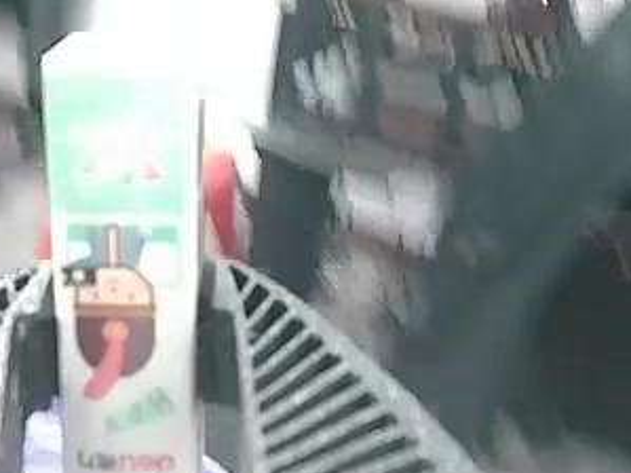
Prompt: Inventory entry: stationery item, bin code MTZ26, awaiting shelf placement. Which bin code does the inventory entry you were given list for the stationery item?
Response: MTZ26

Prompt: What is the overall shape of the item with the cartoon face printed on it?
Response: A long, upright rectangle

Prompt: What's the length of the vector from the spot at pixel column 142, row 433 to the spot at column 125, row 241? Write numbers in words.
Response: Three centimetres.

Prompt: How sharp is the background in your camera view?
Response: Very blurry, with motion streaks

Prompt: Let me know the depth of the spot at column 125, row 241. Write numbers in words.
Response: Twelve centimetres.

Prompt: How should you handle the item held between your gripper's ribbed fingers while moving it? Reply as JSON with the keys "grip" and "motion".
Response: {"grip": "gentle but firm, without crushing it", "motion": "slow and steady, so it doesn't slip"}

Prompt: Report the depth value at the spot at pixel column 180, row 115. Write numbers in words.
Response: Eleven centimetres.

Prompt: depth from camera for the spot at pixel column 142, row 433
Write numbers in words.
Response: Thirteen centimetres.

